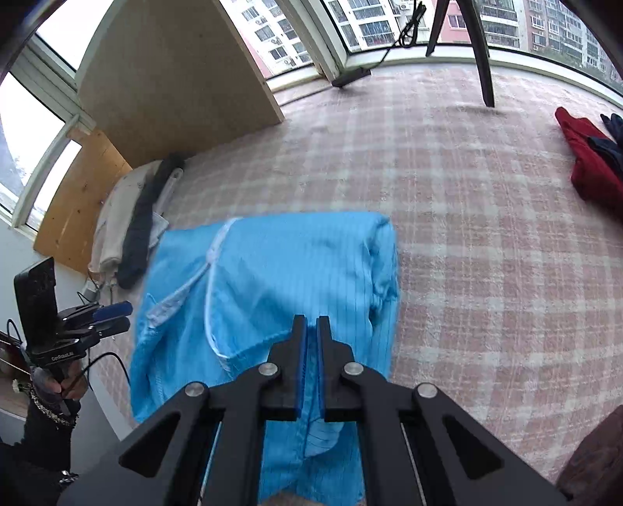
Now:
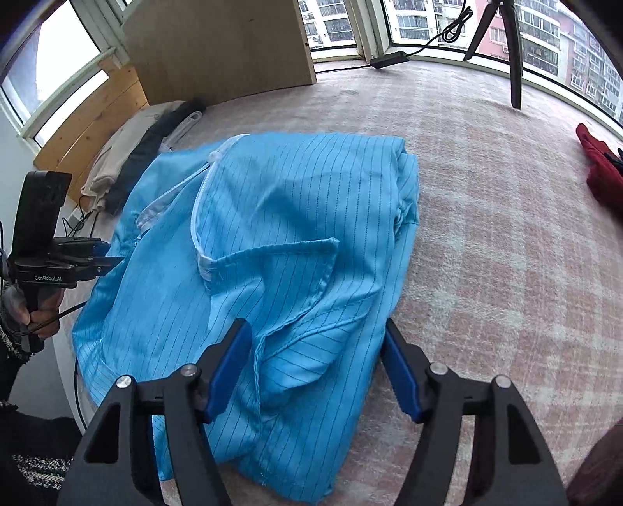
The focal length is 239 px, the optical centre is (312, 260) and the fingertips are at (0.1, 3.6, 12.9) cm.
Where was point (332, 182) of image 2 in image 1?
[314, 283]
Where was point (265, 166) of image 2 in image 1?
[256, 267]
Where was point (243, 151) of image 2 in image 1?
[235, 248]
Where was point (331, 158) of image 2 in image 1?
[311, 255]
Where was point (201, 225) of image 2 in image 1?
[215, 325]
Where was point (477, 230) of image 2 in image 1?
[456, 282]
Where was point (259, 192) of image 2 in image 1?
[254, 292]
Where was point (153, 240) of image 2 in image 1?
[179, 338]
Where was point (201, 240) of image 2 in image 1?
[217, 339]
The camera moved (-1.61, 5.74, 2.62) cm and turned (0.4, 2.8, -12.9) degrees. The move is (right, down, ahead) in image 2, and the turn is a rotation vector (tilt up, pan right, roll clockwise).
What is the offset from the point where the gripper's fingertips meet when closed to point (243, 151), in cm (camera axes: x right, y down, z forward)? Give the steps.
Same point in image 1: (235, 248)
Lens distortion: too large to triangulate
Estimated depth: about 14.7 cm
Right of the camera: about -4.7 cm
Down from the camera: about -7.5 cm
Offset = (right, down, depth) - fingertips = (-4.7, -7.5, 14.7) - (0.1, 3.6, 12.9) = (-4.8, -11.1, 1.8) cm
Would the fingertips close on that exact spot? no
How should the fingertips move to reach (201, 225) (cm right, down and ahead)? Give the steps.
Same point in image 1: (215, 325)
Lens distortion: too large to triangulate
Estimated depth: about 12.5 cm
Right of the camera: about -6.3 cm
Down from the camera: about -2.0 cm
Offset = (right, down, depth) - fingertips = (-6.3, -2.0, 12.5) - (0.1, 3.6, 12.9) = (-6.4, -5.6, -0.4) cm
Would the fingertips close on that exact spot? no
